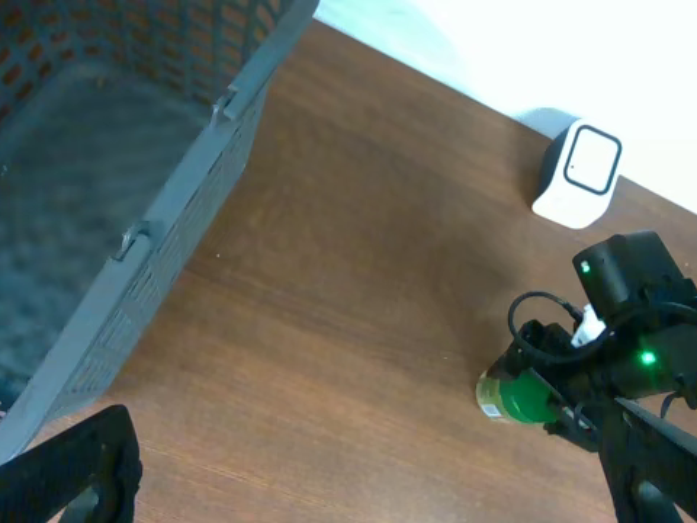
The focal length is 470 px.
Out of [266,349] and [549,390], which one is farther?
[266,349]

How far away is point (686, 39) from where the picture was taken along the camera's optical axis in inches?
21.01

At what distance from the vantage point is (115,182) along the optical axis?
53.8cm

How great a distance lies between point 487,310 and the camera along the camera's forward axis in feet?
2.004

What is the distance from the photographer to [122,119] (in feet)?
1.855

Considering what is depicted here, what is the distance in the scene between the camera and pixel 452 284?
0.612 m

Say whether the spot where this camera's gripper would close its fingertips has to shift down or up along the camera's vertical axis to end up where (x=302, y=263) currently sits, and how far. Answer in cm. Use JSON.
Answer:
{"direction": "up", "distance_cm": 3.1}

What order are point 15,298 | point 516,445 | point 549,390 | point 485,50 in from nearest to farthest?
point 549,390 < point 15,298 < point 516,445 < point 485,50

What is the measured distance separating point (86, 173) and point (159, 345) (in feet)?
0.681

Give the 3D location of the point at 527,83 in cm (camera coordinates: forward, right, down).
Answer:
(66.5, 25.9, -25.6)

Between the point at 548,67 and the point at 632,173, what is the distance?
24.4cm

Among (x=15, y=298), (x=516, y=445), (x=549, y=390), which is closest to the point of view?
(x=549, y=390)

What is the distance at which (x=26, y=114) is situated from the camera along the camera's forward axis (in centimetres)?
54.1

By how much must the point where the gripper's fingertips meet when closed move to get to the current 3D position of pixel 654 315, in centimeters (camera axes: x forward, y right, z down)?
(24.2, 22.4, 0.7)

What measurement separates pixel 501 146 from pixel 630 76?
187 millimetres

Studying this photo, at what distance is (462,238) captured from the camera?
0.636 metres

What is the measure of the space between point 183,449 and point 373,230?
331mm

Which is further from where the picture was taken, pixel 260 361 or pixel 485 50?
pixel 485 50

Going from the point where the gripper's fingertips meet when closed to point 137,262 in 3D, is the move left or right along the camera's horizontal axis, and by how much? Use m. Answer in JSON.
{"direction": "left", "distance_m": 0.118}

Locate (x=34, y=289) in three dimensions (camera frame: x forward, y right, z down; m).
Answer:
(0.486, -0.315, 0.028)

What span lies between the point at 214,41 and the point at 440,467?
20.67 inches

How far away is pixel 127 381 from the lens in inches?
19.52

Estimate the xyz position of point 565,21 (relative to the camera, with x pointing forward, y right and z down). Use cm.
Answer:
(57.0, 27.0, -30.0)

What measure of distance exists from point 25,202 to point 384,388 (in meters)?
0.438

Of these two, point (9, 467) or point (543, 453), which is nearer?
point (9, 467)

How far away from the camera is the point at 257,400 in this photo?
1.694ft

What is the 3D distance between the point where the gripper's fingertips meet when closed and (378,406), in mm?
467
